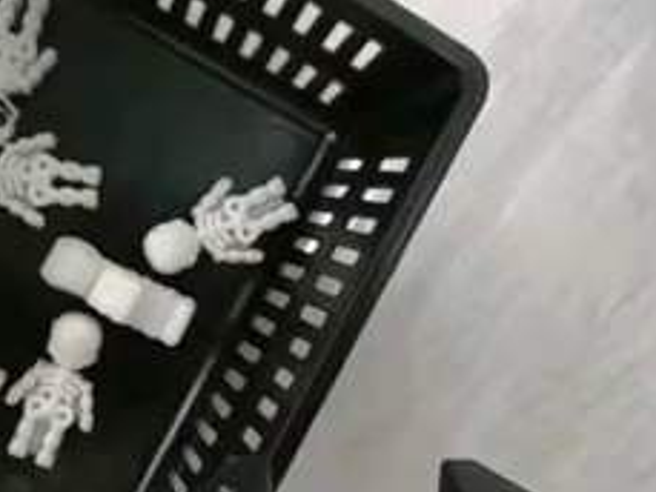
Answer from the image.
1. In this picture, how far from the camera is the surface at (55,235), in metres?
0.208 metres.
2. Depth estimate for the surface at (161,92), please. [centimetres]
21.4 centimetres.
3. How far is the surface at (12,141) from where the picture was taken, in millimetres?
205 millimetres.
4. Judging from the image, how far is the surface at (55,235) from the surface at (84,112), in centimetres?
2.8 centimetres.
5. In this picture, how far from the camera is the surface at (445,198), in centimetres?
23.6 centimetres.
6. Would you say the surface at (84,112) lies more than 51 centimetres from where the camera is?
No.
